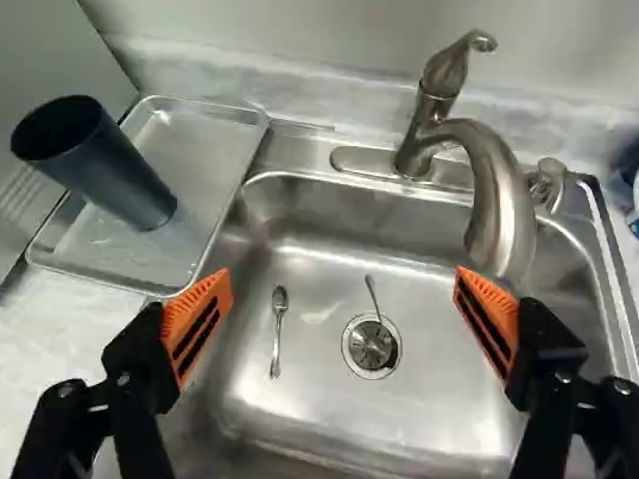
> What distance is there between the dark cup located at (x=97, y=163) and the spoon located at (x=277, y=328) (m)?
Approximately 0.390 m.
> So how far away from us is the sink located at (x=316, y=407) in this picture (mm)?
Approximately 481 mm.
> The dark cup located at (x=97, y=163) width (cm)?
Approximately 8.1 cm.
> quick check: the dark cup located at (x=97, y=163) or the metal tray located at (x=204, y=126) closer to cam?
The dark cup.
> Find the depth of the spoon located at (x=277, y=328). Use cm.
Approximately 53.4 cm.
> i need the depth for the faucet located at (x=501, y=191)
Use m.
Approximately 0.207 m.
